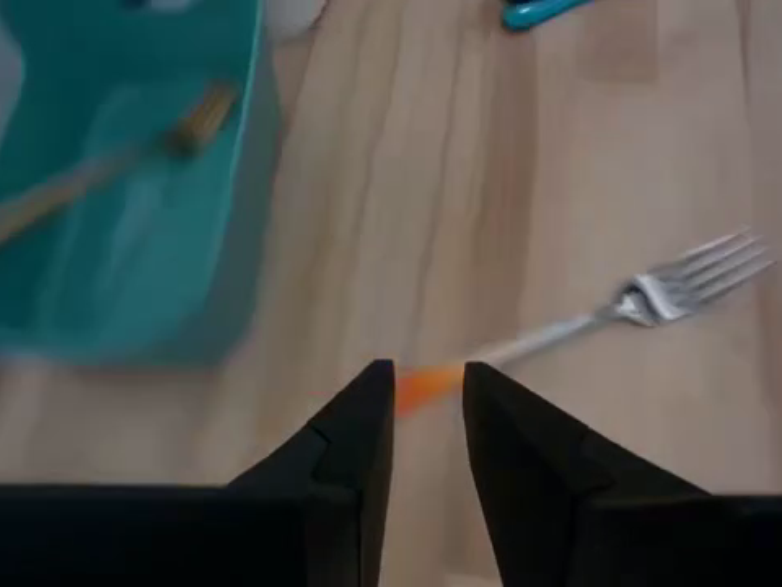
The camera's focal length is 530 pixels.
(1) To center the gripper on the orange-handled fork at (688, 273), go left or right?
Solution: Right.
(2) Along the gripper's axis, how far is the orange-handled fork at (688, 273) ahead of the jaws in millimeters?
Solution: 149 mm.
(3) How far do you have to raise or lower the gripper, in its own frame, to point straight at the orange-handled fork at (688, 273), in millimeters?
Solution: 20 mm down.
